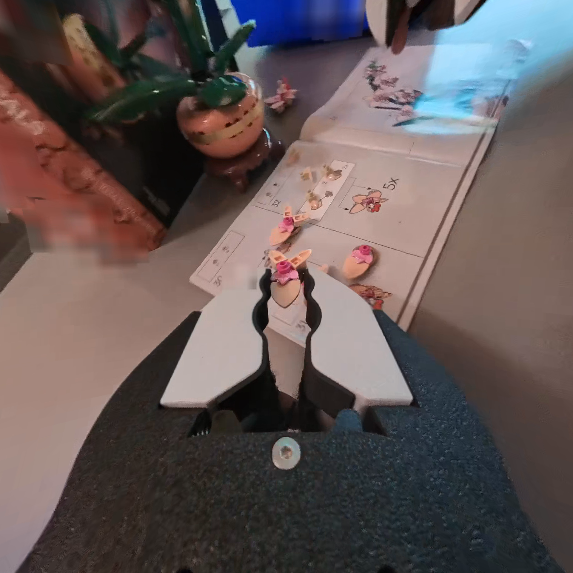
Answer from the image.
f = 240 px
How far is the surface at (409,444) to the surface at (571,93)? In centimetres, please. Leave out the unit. 34.0
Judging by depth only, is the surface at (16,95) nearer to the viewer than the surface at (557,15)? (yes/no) yes
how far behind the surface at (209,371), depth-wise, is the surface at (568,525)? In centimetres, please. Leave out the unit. 3.6
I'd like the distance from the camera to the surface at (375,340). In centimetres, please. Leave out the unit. 8.1
